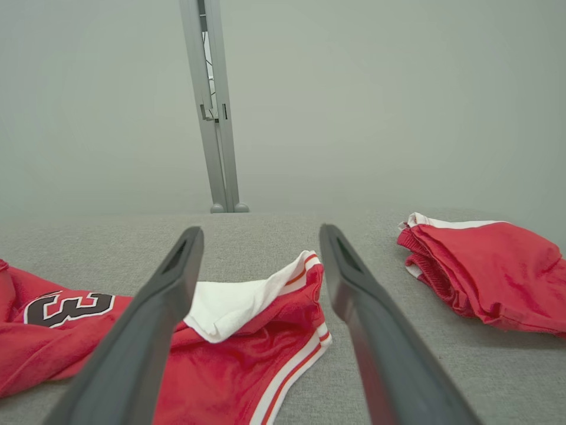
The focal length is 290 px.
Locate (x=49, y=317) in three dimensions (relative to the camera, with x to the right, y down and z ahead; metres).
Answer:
(-0.217, 0.098, 0.245)

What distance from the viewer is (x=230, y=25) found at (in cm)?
59.2

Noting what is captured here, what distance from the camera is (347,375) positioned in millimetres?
238

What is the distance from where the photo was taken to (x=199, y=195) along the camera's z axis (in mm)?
784

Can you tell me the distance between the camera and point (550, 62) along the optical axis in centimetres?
62.7

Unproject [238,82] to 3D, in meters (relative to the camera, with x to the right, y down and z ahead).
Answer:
(-0.099, -0.293, 0.647)

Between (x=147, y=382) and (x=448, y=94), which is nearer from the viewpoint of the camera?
(x=147, y=382)

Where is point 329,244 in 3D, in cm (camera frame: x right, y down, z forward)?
(1.6, 1.1, 10.0)

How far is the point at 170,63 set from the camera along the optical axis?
2.046 feet

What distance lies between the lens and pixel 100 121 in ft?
2.24

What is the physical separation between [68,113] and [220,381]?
2.530 ft

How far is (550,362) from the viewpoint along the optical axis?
0.825ft

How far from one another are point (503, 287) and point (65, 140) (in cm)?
91.9

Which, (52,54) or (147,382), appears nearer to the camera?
(147,382)

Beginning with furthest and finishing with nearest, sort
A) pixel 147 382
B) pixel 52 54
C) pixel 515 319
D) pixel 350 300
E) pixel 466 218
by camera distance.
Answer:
pixel 52 54 > pixel 466 218 > pixel 515 319 > pixel 350 300 > pixel 147 382

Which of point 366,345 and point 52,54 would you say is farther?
point 52,54

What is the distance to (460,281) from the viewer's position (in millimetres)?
274

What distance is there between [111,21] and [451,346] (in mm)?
800

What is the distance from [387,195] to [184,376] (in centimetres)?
68.4

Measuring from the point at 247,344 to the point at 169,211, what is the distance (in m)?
0.65

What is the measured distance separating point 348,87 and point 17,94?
0.81m

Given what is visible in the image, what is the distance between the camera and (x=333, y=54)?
620 millimetres

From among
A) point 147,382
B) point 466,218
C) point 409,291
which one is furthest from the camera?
point 466,218
